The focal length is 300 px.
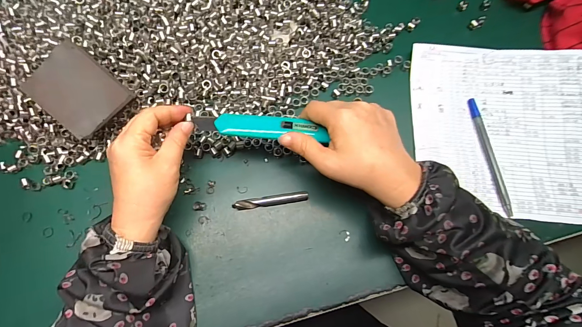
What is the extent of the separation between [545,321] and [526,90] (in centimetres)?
26.7

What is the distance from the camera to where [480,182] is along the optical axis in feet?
1.15

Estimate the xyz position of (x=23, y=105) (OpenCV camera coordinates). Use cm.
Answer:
(-29.4, -6.4, 31.2)

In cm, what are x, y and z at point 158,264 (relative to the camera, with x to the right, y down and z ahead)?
(-11.8, 8.9, 25.9)

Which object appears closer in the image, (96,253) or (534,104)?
(96,253)

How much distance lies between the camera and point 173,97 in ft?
1.10

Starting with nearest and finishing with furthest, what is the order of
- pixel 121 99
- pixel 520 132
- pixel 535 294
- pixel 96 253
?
pixel 96 253
pixel 535 294
pixel 121 99
pixel 520 132

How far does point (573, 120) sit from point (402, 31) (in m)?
0.22

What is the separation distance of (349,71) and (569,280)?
0.933 ft

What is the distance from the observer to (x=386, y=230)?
0.877 feet

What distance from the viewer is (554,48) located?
0.41m

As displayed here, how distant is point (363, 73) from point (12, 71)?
403 millimetres

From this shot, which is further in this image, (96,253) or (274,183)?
(274,183)

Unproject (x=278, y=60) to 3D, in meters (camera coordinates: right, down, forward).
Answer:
(-0.016, -0.125, 0.362)

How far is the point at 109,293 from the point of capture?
0.22 metres

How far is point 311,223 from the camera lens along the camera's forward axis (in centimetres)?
32.2

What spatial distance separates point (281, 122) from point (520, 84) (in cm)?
30.9

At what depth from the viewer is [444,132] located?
1.199 ft

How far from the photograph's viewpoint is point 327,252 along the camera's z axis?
315mm

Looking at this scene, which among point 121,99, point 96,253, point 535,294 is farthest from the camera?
point 121,99

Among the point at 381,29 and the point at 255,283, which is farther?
the point at 381,29

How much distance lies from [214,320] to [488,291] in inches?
9.58

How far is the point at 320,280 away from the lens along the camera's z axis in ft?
1.00
